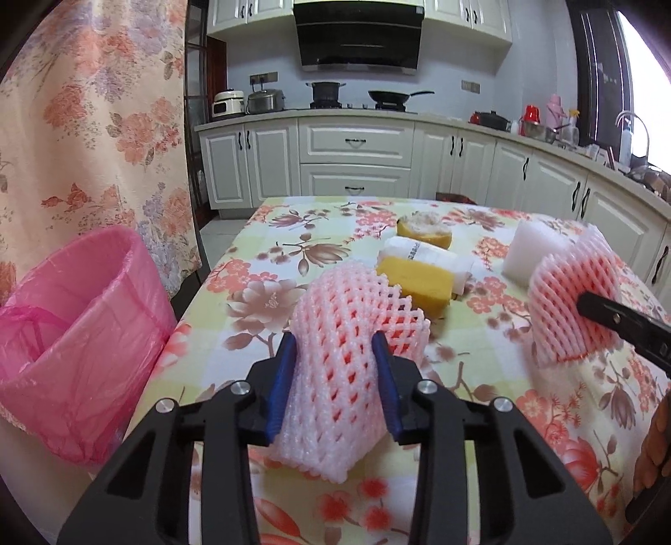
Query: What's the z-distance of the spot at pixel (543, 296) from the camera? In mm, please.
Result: 146
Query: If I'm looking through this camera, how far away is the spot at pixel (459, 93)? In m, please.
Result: 1.556
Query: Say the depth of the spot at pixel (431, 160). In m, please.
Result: 1.470
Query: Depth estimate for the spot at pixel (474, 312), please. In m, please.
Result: 0.213
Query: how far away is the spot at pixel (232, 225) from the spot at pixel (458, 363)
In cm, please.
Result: 192.1
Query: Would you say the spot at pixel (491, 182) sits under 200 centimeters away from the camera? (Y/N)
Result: Y
